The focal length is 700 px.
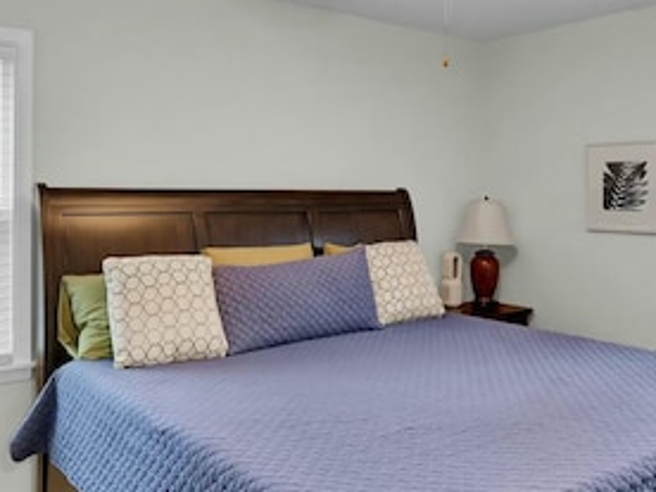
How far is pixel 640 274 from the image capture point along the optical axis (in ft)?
12.6

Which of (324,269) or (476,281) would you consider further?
(476,281)

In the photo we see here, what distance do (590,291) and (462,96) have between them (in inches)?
60.1

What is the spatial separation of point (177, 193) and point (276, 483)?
6.64 ft

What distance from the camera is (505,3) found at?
3.69 meters

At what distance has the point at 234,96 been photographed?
142 inches

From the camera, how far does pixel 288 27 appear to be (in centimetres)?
376

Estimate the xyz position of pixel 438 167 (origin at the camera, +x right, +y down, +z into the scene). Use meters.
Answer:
(0.73, -0.52, 4.53)

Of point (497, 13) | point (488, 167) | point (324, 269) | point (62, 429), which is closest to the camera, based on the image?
point (62, 429)

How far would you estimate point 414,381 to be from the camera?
246 centimetres

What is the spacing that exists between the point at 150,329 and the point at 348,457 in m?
1.20

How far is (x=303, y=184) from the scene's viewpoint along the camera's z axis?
389 cm

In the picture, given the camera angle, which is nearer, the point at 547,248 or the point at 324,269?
the point at 324,269

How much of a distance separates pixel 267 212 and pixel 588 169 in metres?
1.91

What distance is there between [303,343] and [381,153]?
1609 mm

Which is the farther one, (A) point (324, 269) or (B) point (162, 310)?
(A) point (324, 269)

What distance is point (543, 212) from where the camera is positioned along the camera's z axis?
434 cm

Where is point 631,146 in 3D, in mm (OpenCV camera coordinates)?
(1702, -564, 3810)

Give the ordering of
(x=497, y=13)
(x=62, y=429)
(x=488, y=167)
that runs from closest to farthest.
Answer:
(x=62, y=429) → (x=497, y=13) → (x=488, y=167)

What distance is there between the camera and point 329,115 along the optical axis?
399 centimetres

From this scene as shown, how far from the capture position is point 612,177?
12.9 ft

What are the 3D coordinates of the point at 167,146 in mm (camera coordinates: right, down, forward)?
(-764, -491, 3414)

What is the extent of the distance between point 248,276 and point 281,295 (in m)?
0.16
